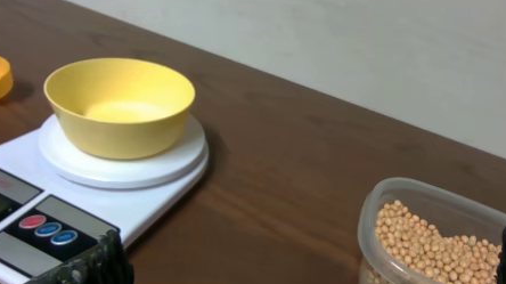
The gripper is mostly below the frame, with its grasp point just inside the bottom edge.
left or right to line up w/ the white scale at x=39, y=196?
Answer: left
How far is the pale yellow bowl at x=120, y=99 displaced sideways from the gripper fingers? Round it.
Answer: left by 7 inches
Would the hand remain short of the pale yellow bowl at x=120, y=99 following a 5 inches forward move along its axis? Return a boolean.
Answer: true
tcp to the white scale along the approach axis, how far
Round it.
Answer: 6 inches
